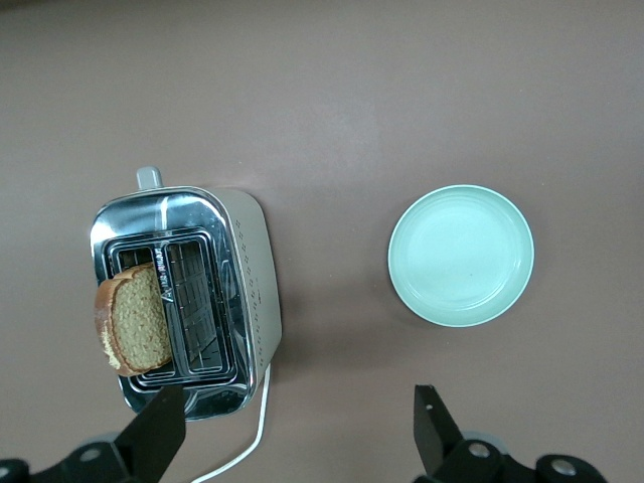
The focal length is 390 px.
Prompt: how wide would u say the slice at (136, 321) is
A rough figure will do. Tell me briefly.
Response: From the image, the width of the slice at (136, 321) is estimated at 0.07 m.

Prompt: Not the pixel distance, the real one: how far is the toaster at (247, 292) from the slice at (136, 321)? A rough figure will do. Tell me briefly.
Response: From the toaster at (247, 292) to the slice at (136, 321) it is 0.11 m.

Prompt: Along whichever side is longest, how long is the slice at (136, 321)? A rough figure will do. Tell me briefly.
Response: The estimate for the length of the slice at (136, 321) is 0.10 m.

